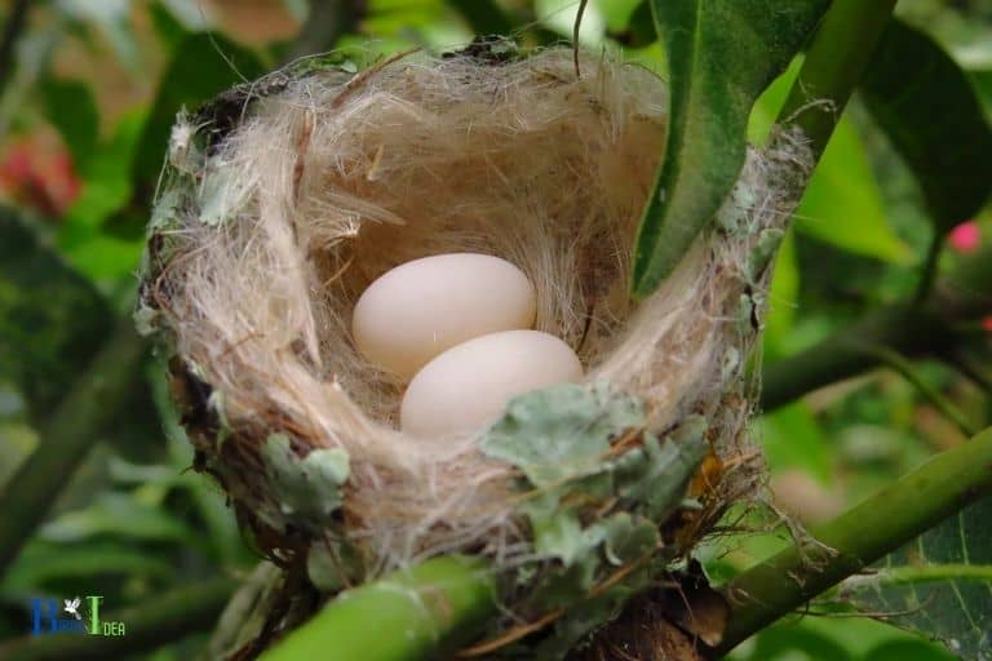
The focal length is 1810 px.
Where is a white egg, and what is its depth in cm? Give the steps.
Location: (439, 307)
Opposite edges: (353, 335), (530, 282)
Size in the image = sqrt((530 - 353)^2 + (335 - 282)^2) = 185 px
Real size ≈ 1.4 cm
Depth = focal length * real size / size in the image = 1810 * 1.4 / 185 = 13.7 cm
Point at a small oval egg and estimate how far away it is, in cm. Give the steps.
Location: (483, 381)
Opposite edges: (399, 416), (568, 346)
Size in the image = sqrt((568 - 399)^2 + (416 - 346)^2) = 183 px
Real size ≈ 1.3 cm
Depth = focal length * real size / size in the image = 1810 * 1.3 / 183 = 12.9 cm
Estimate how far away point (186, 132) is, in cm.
12.1
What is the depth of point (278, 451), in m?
0.107
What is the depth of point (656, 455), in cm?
10.6
